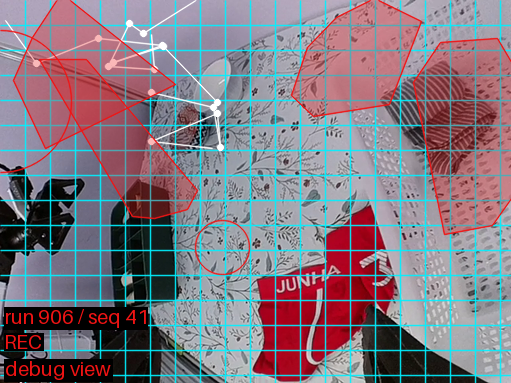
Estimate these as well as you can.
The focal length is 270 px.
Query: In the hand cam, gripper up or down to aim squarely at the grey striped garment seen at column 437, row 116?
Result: up
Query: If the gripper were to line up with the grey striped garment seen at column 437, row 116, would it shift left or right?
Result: right
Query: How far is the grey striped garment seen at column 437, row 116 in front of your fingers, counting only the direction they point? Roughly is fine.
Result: 20 centimetres
